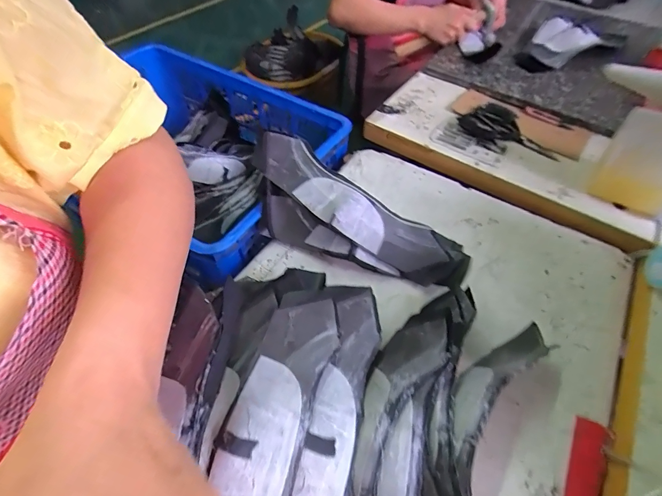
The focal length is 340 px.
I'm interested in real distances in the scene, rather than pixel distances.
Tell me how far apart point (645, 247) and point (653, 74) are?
0.245 m

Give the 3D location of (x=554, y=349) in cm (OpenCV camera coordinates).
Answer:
(28.2, 12.8, 43.0)

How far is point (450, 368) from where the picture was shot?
0.351 meters

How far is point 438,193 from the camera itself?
2.092 feet

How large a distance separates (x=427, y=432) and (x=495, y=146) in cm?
54.5

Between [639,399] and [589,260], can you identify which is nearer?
[639,399]

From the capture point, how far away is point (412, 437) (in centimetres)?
31.4

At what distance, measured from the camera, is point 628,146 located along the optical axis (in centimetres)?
53.2

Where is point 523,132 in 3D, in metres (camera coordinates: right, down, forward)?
(0.376, -0.225, 0.666)

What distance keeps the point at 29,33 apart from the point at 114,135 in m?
0.061

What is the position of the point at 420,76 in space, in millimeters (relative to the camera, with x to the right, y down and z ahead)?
(217, -415, 823)

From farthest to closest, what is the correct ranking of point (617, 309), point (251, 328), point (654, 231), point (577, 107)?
point (577, 107)
point (654, 231)
point (617, 309)
point (251, 328)

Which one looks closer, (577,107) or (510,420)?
(510,420)

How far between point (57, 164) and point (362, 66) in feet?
3.779

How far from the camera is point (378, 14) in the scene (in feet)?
2.802

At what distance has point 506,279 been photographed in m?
0.516

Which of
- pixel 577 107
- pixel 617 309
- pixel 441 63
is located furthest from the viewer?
pixel 441 63

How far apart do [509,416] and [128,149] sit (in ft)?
1.545

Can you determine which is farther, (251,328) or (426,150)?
(426,150)

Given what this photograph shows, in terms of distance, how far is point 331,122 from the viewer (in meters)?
0.710

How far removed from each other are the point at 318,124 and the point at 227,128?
262 mm

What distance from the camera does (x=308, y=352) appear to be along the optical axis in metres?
0.349

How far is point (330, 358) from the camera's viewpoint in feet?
1.150
